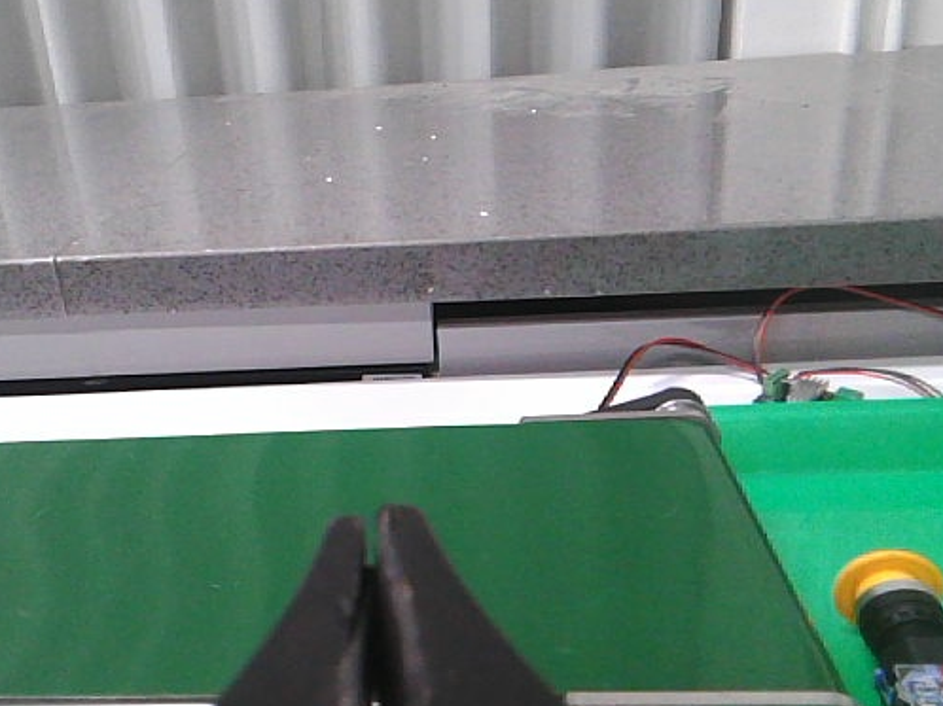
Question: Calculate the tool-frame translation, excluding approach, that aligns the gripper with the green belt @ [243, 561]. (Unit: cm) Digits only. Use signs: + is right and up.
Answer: (-5, -12)

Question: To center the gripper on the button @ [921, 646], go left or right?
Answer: right

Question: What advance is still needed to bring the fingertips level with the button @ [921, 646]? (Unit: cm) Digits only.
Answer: 16

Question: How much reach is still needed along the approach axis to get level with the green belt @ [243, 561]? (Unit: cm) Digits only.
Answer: 18

